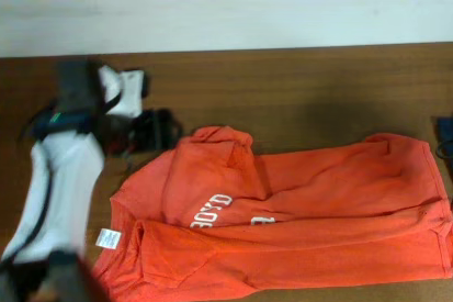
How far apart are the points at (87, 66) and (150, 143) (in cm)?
14.7
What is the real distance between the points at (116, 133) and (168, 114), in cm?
10.2
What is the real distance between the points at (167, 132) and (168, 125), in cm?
1.0
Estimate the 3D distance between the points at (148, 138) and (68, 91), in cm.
14.4
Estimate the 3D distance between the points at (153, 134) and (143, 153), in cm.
3.4
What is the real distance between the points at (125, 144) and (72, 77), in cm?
11.9
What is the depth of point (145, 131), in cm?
75.9
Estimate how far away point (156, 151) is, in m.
0.759
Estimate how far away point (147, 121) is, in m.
0.756
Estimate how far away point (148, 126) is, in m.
0.757
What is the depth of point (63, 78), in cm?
64.1
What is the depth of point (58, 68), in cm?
63.9
